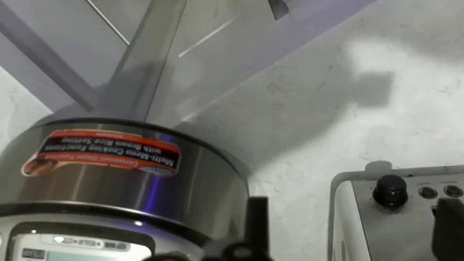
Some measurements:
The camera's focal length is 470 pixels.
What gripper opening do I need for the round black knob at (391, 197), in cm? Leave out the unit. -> 3
